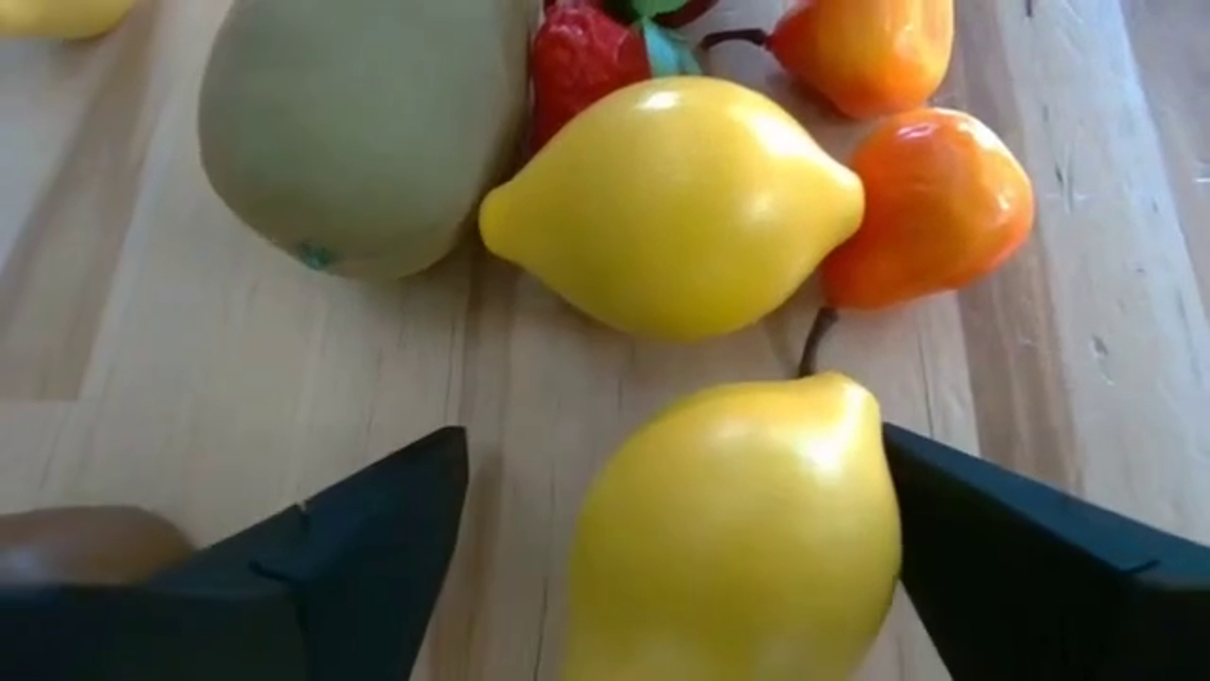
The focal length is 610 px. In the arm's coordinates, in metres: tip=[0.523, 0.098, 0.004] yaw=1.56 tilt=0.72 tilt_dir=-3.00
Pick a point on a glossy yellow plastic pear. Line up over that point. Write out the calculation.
Glossy yellow plastic pear: pixel (738, 521)
Going straight down, the gripper lands at: (675, 443)
Offset right in the picture ≈ 0.008 m
Offset up in the picture ≈ -0.016 m
Picture right, in the arm's axes = (cos(yaw), sin(yaw)) = (cos(1.56), sin(1.56)) = (0.011, 1.000)
Picture up, in the arm's axes = (-sin(yaw), cos(yaw)) = (-1.000, 0.011)
Move = offset right × picture right + offset up × picture up = 0.008 × (0.011, 1.000) + (-0.016) × (-1.000, 0.011) = (0.016, 0.008) m
Goal = tip + move = (0.523, 0.098) + (0.016, 0.008) = (0.539, 0.106) m
Distance to move = √(0.016² + 0.008²) = 0.018 m
Lined up already (within 0.02 m)? 0.018 < 0.02, so yes
